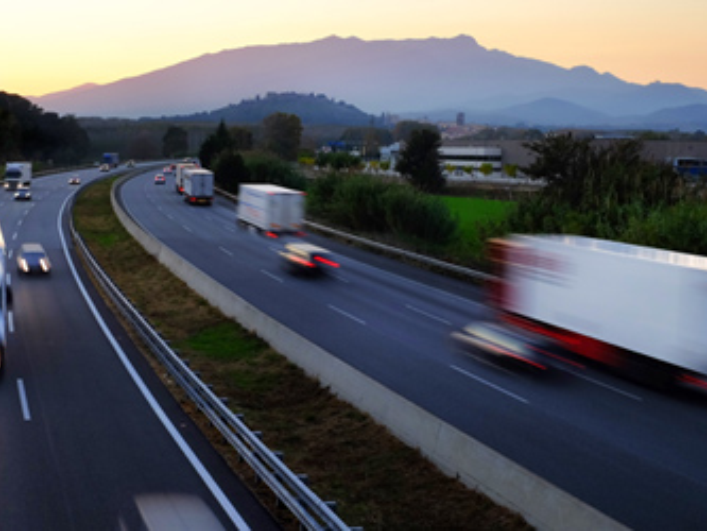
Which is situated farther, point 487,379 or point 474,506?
point 487,379

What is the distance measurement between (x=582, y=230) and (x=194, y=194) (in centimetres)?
4328

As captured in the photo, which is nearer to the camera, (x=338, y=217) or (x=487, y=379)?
(x=487, y=379)

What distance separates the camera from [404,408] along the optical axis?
56.3ft

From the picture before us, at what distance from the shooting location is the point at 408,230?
188 feet

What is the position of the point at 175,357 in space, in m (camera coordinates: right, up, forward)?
(-4.21, -2.18, 20.65)

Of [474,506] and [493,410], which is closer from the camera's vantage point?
[474,506]

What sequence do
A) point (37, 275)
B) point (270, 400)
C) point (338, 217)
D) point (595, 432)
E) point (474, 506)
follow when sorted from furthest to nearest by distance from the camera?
point (338, 217), point (37, 275), point (270, 400), point (595, 432), point (474, 506)

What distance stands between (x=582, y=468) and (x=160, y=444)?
769 cm

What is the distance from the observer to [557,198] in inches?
1883

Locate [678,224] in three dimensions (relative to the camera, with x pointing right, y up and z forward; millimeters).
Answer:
(12175, 1559, 34301)

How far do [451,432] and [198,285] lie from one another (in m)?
21.2

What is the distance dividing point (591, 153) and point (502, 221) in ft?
32.8

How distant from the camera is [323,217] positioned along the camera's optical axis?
218ft

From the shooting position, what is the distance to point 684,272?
773 inches

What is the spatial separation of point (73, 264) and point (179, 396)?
23727 mm

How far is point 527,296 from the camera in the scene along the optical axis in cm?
2473

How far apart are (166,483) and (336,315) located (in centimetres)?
1589

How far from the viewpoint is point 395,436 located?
1740 centimetres

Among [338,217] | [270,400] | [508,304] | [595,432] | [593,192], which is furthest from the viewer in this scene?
[338,217]

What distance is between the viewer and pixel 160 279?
3968 cm

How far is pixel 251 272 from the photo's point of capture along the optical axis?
40358 mm

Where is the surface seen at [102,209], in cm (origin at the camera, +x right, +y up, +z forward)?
(-2124, 477, 7370)
